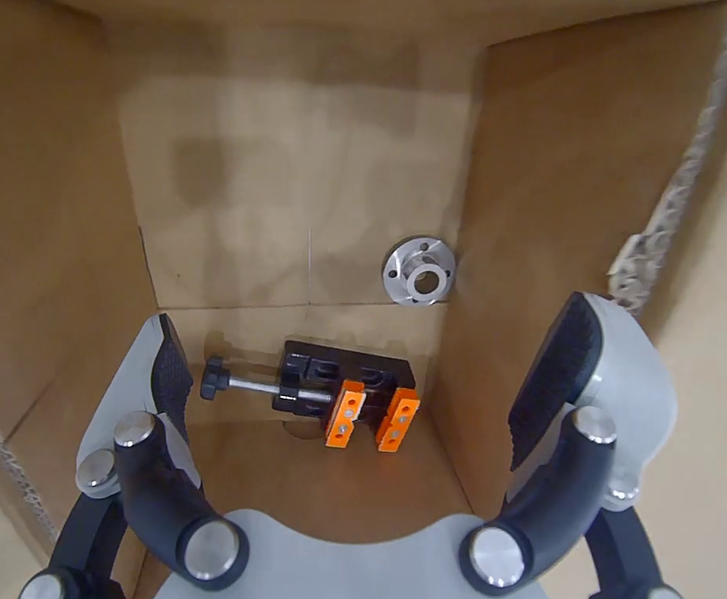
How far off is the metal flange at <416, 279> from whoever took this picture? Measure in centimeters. 26.7 cm.
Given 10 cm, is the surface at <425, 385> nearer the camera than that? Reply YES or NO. NO.
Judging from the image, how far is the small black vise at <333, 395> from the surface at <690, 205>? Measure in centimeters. 22.7 cm.
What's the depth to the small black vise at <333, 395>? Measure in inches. 10.9 in.
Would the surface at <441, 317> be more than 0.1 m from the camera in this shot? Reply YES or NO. YES.
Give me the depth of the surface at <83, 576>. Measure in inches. 2.6 in.
